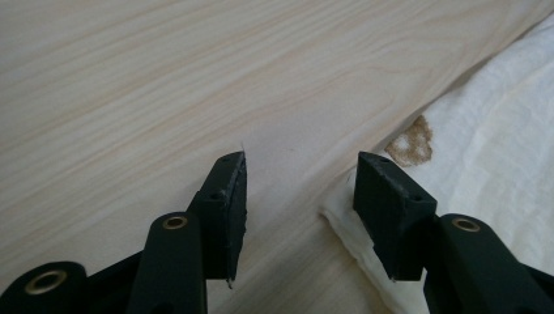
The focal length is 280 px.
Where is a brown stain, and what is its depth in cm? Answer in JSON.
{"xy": [408, 149], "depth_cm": 13.1}
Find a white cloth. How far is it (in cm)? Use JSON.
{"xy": [485, 174], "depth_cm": 12.6}
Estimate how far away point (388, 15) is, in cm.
17.9
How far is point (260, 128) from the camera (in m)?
0.135
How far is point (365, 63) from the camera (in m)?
0.158
